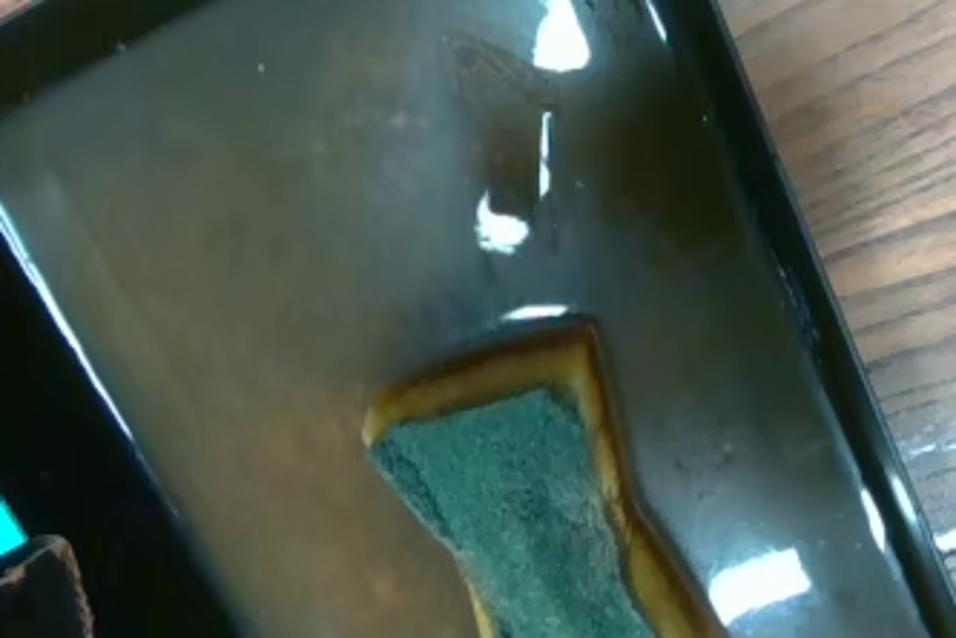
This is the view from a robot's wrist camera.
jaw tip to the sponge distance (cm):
10.6
